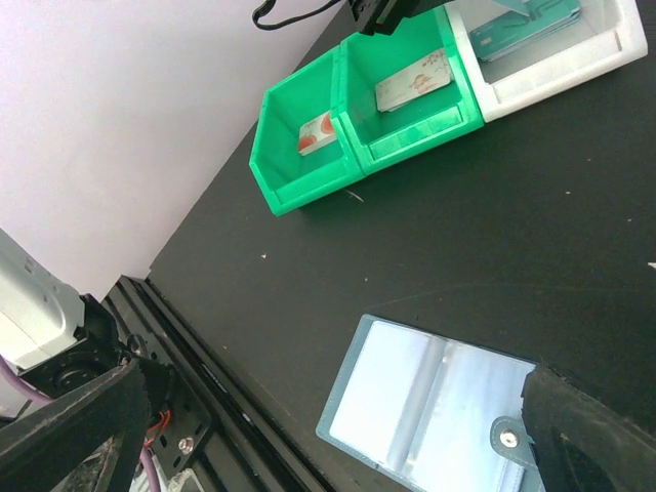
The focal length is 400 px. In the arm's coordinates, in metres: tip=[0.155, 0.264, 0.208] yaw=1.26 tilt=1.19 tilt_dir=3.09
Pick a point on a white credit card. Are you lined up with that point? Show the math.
White credit card: pixel (428, 74)
Spot straight below the gripper: (522, 485)
Offset right in the picture: about 0.015 m (measured parallel to the ground, though from here the point appears left of the landing spot)
Offset up in the picture: about 0.405 m
Picture right, in the arm's axes = (cos(yaw), sin(yaw)) = (cos(1.26), sin(1.26)) = (0.306, 0.952)
Picture up, in the arm's axes = (-sin(yaw), cos(yaw)) = (-0.952, 0.306)
Move = offset right * picture right + offset up * picture up = 0.015 * (0.306, 0.952) + 0.405 * (-0.952, 0.306) = (-0.381, 0.138) m
Goal = tip + move = (0.155, 0.264) + (-0.381, 0.138) = (-0.226, 0.402) m
Length of the move = sqrt((-0.381)^2 + 0.138^2) = 0.405 m
Lined up (within 0.02 m)? 0.405 >= 0.02, so no
